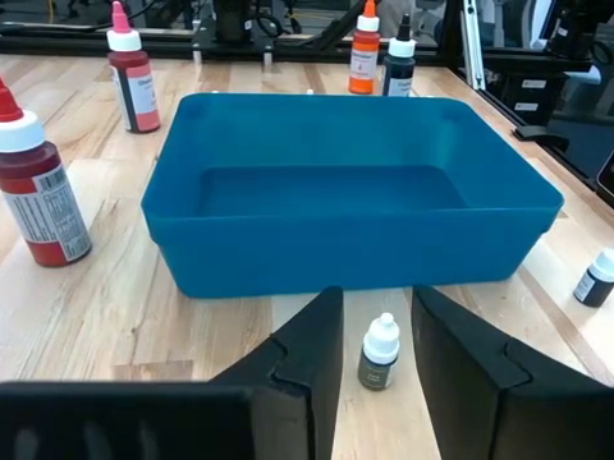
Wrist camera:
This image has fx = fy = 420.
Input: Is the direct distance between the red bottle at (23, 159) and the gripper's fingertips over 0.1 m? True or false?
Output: true
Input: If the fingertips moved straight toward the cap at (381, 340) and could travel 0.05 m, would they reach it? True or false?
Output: false
